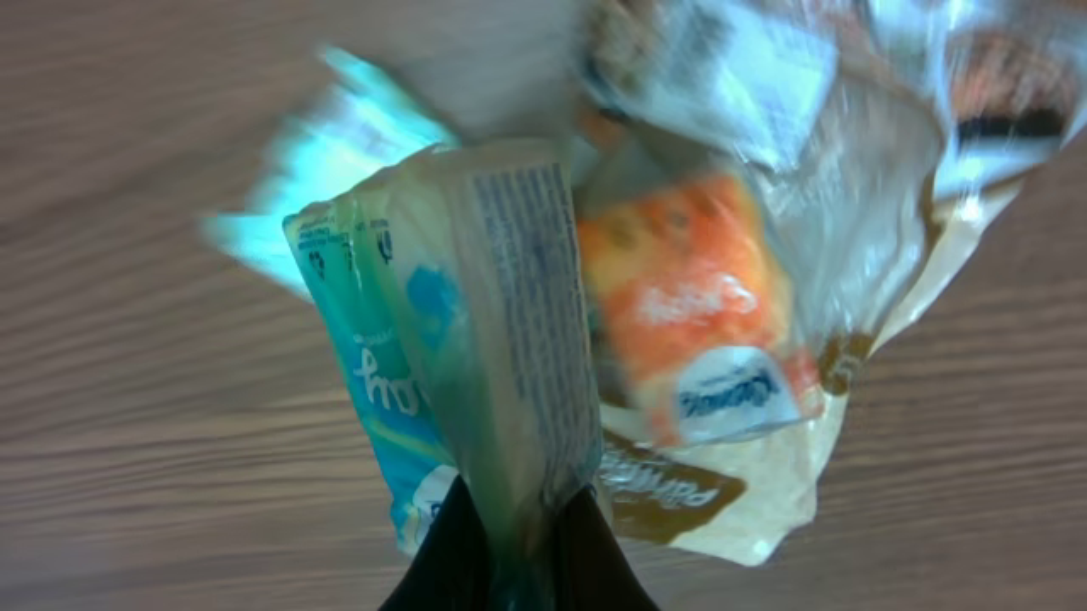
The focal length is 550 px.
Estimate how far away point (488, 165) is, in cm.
7.1
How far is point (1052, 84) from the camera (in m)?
0.17
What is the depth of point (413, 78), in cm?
19.2
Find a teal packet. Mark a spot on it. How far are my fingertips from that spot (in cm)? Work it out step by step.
Where the fingertips would meet: pixel (537, 504), depth ≈ 9.5 cm
Teal packet: pixel (367, 126), depth ≈ 19.6 cm
Forward = object depth − fingertip depth = 19.6 − 9.5 = 10.1 cm
Right of the fingertips ≈ -6.1 cm
Down from the fingertips ≈ -9.8 cm
Total distance = √(forward² + right² + down²) = √(10.1² + (-6.1)² + (-9.8)²) = 15.3 cm
